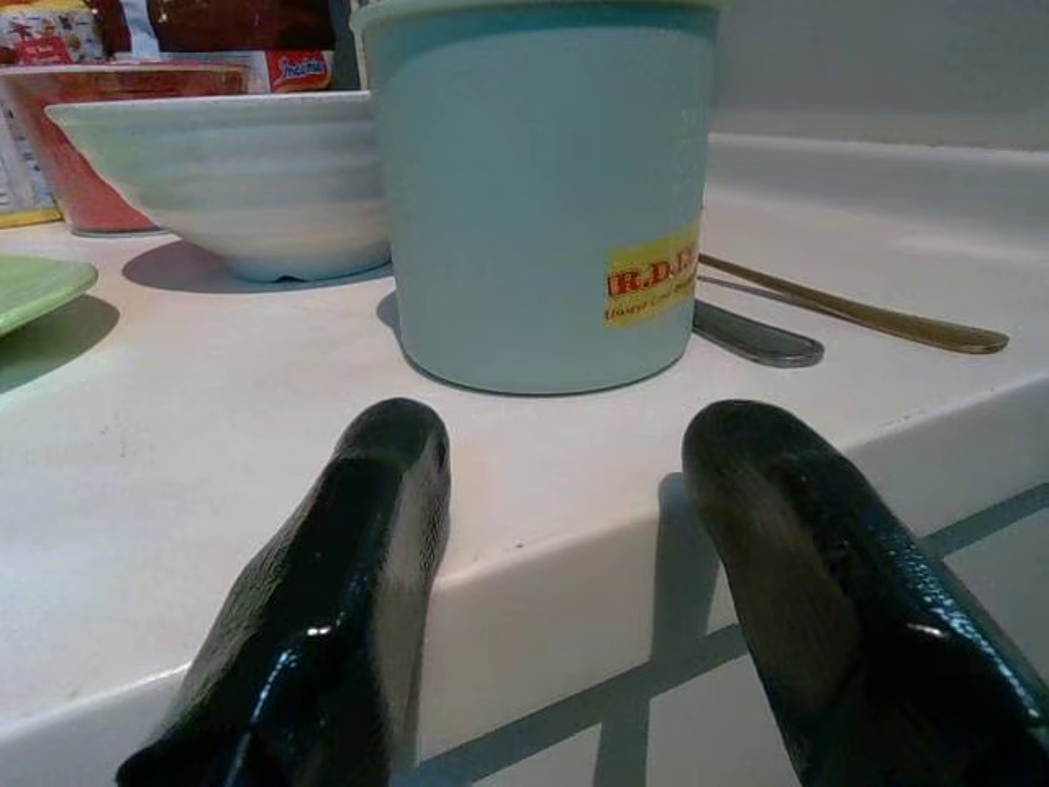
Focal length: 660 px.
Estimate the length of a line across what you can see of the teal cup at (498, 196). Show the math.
Actual span ≈ 7.4 cm
Edges: (387, 196), (700, 196)
Apparent span = 700 - 387 = 313 px
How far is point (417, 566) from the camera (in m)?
0.089
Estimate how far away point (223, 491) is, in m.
0.125
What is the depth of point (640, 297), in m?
0.150
